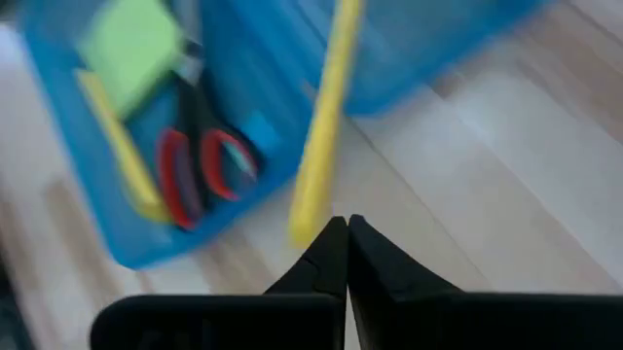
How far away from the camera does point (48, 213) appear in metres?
0.255

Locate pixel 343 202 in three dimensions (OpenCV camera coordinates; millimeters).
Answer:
(18, 15, 183)

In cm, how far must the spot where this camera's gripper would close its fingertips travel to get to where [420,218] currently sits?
7.7

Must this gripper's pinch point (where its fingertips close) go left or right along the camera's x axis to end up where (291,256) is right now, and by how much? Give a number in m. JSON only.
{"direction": "left", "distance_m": 0.023}

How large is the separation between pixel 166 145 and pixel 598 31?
0.819ft

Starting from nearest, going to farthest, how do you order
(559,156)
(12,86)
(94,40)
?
(559,156), (94,40), (12,86)

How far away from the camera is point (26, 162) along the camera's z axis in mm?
273

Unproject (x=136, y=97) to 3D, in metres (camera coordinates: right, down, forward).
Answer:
(-0.128, -0.057, 0.227)

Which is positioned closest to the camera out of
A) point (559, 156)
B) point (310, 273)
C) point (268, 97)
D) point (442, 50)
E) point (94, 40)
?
point (310, 273)

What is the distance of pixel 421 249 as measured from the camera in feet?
0.547

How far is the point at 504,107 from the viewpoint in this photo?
16.5cm

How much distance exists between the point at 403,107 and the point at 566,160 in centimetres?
8.4

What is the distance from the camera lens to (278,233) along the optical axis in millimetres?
192

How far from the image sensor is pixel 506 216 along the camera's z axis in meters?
0.157

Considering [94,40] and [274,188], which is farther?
[94,40]

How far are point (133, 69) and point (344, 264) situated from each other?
23.0cm

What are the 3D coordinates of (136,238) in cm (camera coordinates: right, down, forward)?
(-10.9, 3.9, 19.4)

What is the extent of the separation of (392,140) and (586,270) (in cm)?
11.0

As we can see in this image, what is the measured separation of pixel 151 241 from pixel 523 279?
211 millimetres

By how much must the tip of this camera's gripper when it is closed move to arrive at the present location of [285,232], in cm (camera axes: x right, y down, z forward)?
(-2.7, 1.6, 8.2)

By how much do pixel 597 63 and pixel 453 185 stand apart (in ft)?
0.300

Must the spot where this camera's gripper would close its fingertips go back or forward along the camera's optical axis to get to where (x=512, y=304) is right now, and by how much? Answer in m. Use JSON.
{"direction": "back", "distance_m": 0.076}

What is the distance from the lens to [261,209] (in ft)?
0.649

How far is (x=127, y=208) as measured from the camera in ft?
0.686

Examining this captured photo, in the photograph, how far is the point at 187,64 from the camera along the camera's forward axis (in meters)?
0.211

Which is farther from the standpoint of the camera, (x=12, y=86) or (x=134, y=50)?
(x=12, y=86)

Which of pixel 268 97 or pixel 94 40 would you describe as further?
pixel 94 40
